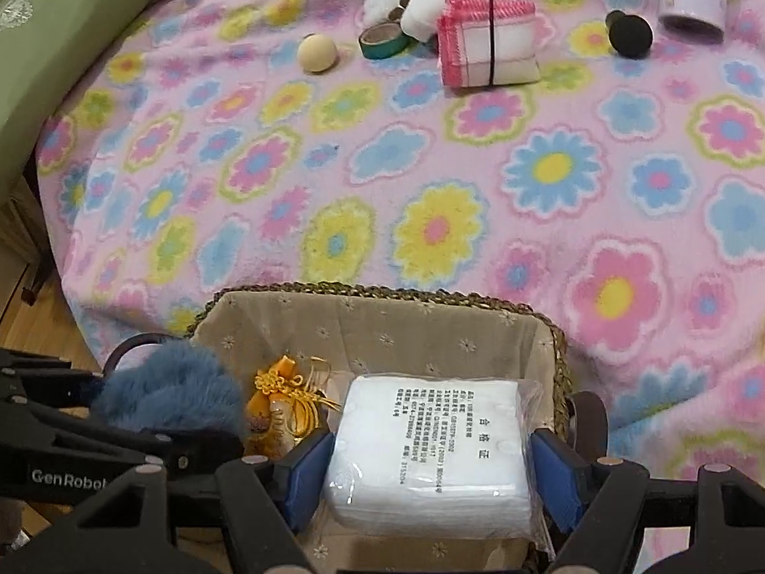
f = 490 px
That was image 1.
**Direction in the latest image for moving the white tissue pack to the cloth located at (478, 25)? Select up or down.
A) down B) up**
B

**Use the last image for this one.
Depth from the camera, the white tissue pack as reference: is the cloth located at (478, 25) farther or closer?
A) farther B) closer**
A

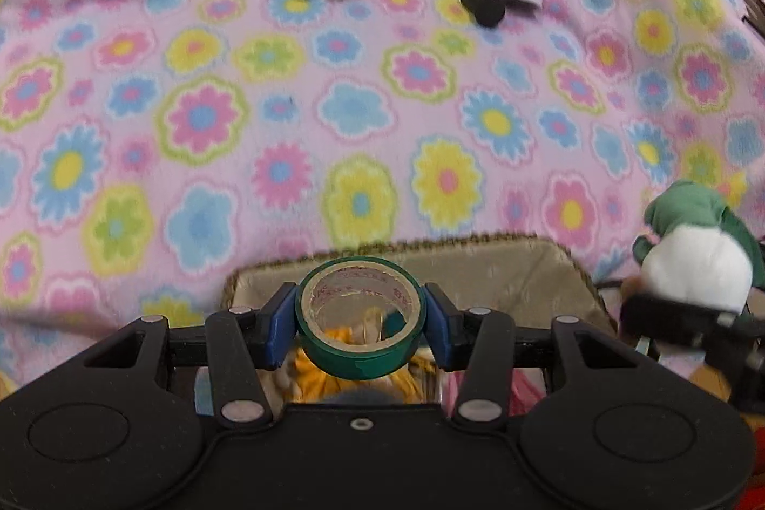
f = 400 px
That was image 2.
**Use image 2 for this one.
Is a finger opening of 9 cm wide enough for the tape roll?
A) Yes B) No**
A

